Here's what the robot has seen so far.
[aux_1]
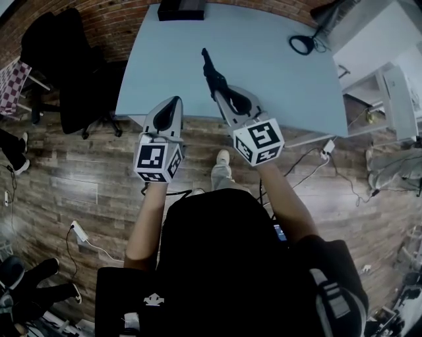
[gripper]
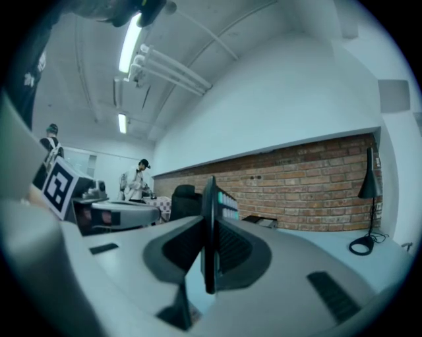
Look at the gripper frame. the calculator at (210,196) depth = 11 centimetres
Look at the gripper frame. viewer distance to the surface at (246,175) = 94 centimetres
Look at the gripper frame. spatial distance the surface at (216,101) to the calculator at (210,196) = 149 centimetres
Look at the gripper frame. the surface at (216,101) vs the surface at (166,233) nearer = the surface at (166,233)
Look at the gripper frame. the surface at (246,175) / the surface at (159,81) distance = 247 centimetres
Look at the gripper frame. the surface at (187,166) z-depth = 153 centimetres
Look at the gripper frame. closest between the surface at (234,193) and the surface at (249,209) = the surface at (249,209)
